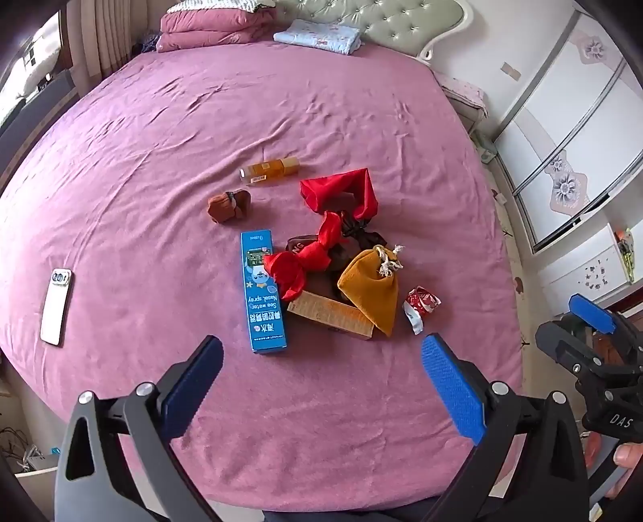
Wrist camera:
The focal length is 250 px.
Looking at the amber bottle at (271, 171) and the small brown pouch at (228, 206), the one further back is the amber bottle.
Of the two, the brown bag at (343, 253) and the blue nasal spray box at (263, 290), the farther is the brown bag.
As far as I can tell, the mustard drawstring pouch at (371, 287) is 0.33 m from the camera.
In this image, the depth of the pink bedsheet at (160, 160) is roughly 0.45 m.
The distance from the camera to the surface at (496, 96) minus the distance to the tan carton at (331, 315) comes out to 0.96 m.
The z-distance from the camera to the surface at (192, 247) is 0.38 m.
